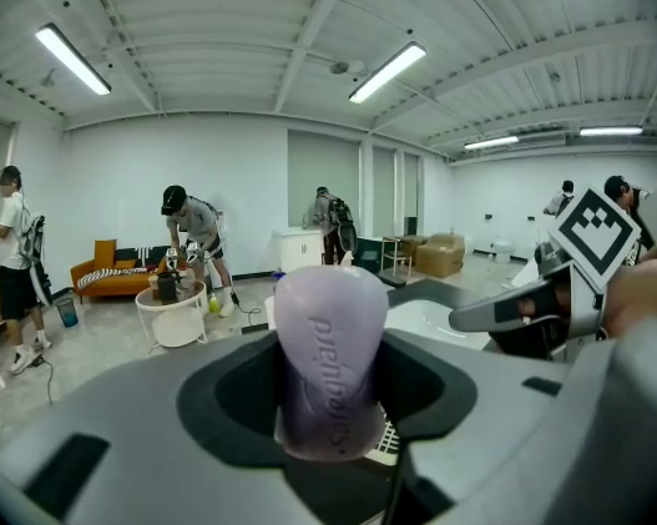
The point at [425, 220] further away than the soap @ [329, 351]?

Yes.

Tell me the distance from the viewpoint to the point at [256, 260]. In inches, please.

110.6 inches.

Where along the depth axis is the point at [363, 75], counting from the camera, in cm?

162.8 centimetres.

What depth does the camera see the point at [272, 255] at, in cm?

290.7 centimetres.

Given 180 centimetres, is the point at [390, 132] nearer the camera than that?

No.

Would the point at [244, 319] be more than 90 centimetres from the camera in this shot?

Yes.

